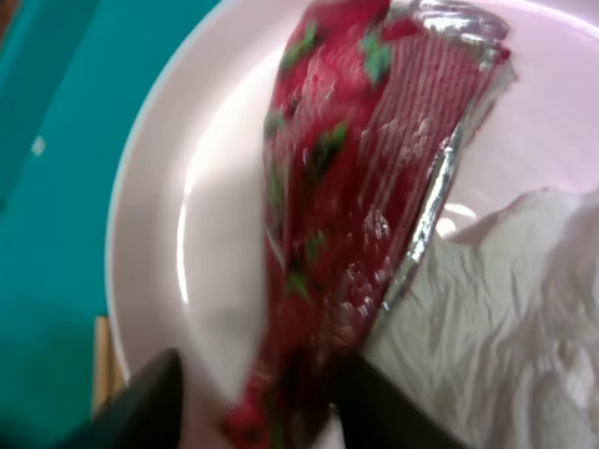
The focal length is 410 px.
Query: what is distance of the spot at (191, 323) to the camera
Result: That's 0.122 m.
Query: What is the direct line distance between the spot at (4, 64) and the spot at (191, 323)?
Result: They're about 0.108 m apart.
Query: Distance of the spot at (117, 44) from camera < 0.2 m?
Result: Yes.
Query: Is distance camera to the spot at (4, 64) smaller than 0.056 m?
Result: No.
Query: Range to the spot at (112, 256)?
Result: It's roughly 0.110 m from the lens.
